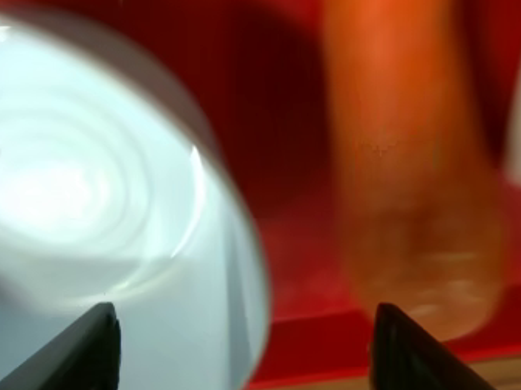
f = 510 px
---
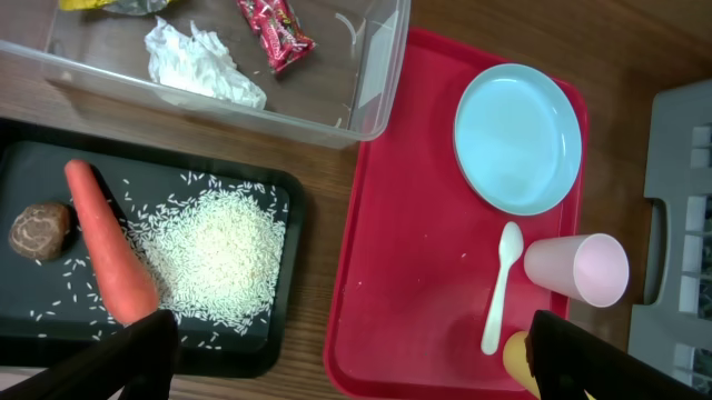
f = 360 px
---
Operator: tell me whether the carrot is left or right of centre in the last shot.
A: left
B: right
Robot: A
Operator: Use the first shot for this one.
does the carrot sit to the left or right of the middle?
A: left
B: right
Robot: B
